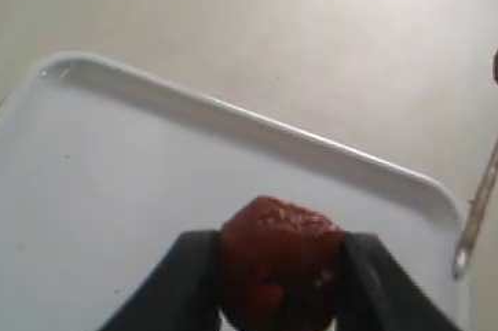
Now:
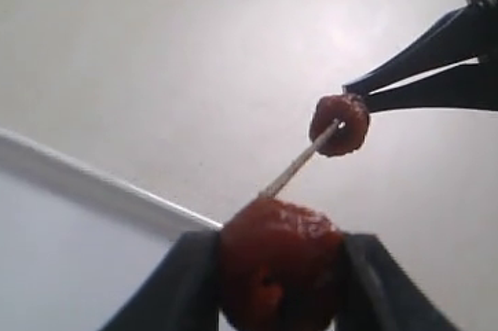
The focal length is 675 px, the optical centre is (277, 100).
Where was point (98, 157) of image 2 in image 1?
[180, 75]
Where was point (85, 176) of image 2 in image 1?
[171, 92]
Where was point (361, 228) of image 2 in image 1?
[439, 132]
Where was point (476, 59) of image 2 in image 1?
moved
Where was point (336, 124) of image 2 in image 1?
moved
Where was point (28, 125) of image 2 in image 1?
[112, 49]
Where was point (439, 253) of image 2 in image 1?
out of view
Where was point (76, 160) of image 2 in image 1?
[160, 78]
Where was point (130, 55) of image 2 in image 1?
out of view
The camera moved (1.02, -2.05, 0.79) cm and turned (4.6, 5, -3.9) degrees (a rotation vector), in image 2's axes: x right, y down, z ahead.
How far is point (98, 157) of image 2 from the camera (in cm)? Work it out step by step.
Match in image 1: (180, 75)
Lens distortion: small
Without the rotation = (180, 75) rotated by (-4.6, -5, 3.9) degrees = (119, 121)
Disparity in y = 121 - 157 = -36 px
Pixels from centre = 121 - 100 = 21 px
Depth = (focal length * move down - pixels from centre * move ahead) / disparity = (675 * (-2.05) - 21 * 0.79) / (-36) = (-1383.75 - 16.59) / (-36) = -1400.34 / (-36) = 38.9 cm
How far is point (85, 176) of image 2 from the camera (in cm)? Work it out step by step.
Match in image 1: (171, 92)
Lens distortion: small
Without the rotation = (171, 92) rotated by (-4.6, -5, 3.9) degrees = (108, 137)
Disparity in y = 137 - 176 = -39 px
Pixels from centre = 137 - 100 = 37 px
Depth = (focal length * move down - pixels from centre * move ahead) / disparity = (675 * (-2.05) - 37 * 0.79) / (-39) = (-1383.75 - 29.23) / (-39) = -1412.98 / (-39) = 36.2 cm
